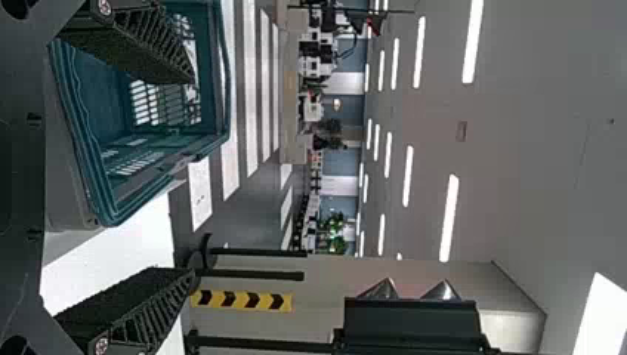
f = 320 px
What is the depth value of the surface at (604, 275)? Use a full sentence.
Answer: The surface at (604, 275) appears at a camera distance of 1.87 metres.
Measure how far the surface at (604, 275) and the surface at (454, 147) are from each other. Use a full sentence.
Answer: The vector from the surface at (604, 275) to the surface at (454, 147) has a length of 2.52 metres.
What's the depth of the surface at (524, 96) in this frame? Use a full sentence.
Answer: Along the camera's viewing axis, the surface at (524, 96) is 2.72 metres out.
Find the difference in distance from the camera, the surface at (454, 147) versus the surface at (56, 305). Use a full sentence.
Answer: Compared with the surface at (56, 305), the surface at (454, 147) is farther from the lens by 3.83 metres.
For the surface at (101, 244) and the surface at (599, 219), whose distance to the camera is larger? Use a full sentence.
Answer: Between the surface at (599, 219) and the surface at (101, 244), the one that lies farther from the camera is the surface at (599, 219).
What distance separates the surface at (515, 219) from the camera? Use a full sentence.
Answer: Seen from the camera, the surface at (515, 219) lies at a depth of 2.78 metres.
